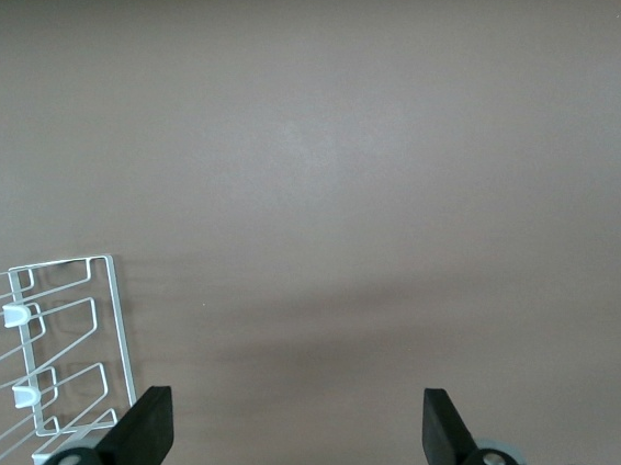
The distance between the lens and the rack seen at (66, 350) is 56.9 centimeters.
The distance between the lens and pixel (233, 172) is 54.7 centimeters.
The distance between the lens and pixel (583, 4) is 51.1 centimeters.
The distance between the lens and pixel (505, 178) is 53.0 centimeters.
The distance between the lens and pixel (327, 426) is 56.2 centimeters.
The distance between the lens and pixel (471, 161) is 53.1 centimeters.
